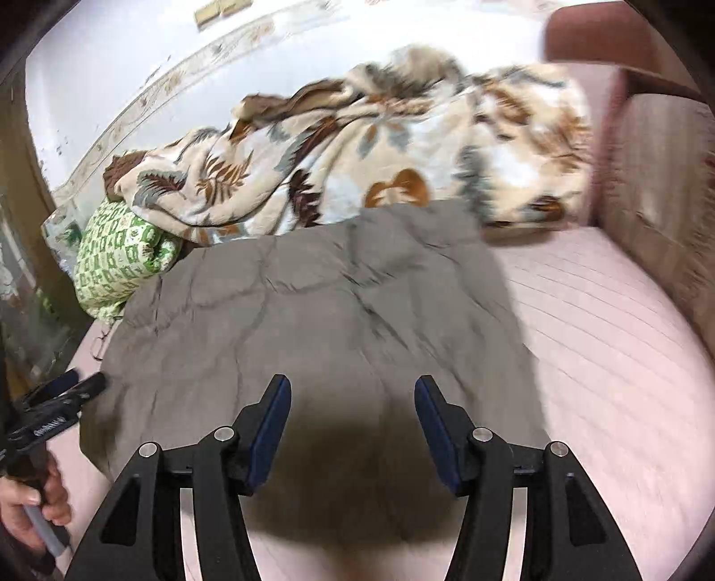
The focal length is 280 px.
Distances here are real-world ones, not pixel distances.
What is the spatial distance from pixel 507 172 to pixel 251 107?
0.519 m

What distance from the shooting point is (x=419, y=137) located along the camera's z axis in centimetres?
35.3

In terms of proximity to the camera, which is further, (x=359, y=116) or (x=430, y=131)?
(x=359, y=116)

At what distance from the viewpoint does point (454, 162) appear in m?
0.333

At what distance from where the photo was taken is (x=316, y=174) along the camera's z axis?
400mm

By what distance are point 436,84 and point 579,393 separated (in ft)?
1.897

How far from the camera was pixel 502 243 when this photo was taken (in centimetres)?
38.8

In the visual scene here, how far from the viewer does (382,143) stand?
0.373 m

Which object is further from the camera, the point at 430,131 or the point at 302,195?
the point at 302,195

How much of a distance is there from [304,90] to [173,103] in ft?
1.550

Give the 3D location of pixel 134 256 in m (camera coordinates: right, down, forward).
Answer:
(-0.429, -0.102, 0.407)

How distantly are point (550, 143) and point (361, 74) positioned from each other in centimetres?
37.8

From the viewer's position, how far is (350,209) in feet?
1.340

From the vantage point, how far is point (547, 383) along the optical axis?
20.4 centimetres

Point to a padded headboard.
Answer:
(661,188)

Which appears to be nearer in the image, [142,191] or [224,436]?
[224,436]

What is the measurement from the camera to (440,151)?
342 millimetres

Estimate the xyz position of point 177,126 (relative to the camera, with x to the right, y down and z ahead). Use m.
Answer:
(-0.518, -0.537, 0.556)
